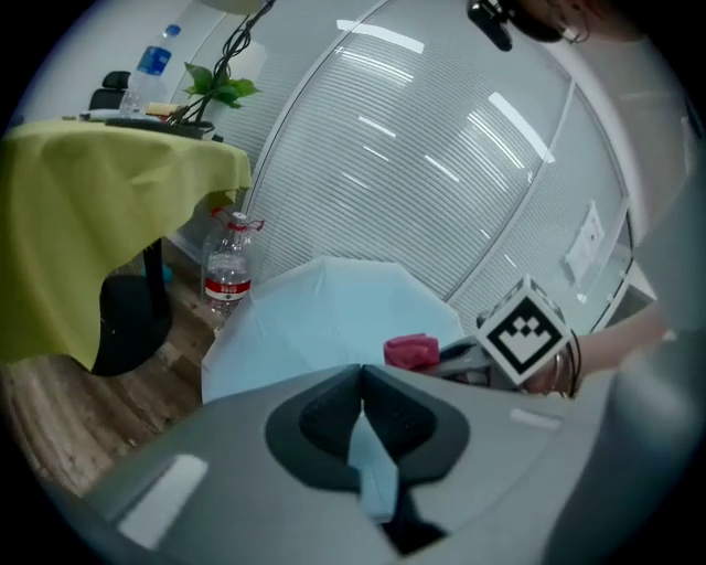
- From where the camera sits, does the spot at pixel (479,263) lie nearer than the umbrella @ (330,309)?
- No.
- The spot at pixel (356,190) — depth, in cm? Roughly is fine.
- It's about 65 centimetres away.
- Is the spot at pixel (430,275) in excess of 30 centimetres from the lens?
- Yes.
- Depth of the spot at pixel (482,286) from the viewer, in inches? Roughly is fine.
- Roughly 30 inches from the viewpoint.
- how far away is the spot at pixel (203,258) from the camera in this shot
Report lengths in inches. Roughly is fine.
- Depth: 22 inches.
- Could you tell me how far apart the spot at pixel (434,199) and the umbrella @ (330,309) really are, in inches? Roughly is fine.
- That's roughly 25 inches.
